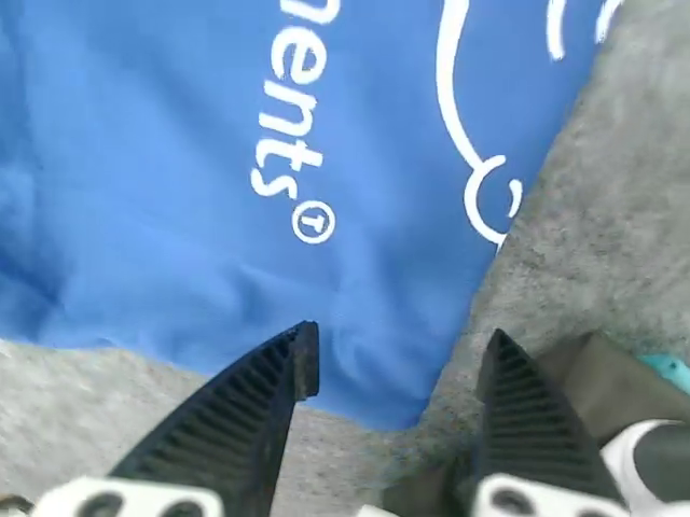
### Tell me the distance from the viewpoint to the blue shirt at pixel (217, 162).
15.6 centimeters

### how about the point at (159, 53), is it farther than 34 centimeters from the camera
Answer yes or no.
no

### Distance of the point at (164, 242) from the lens?
17.1 centimeters

### i need the depth for the point at (671, 49)
13.5 centimeters

### Who's closer to the camera, the point at (209, 88) or the point at (275, 419)?
the point at (275, 419)

### Find the depth of the point at (222, 52).
14.0 centimeters

### How far is the point at (640, 247) from me, looking through this camera?
16.3 centimeters

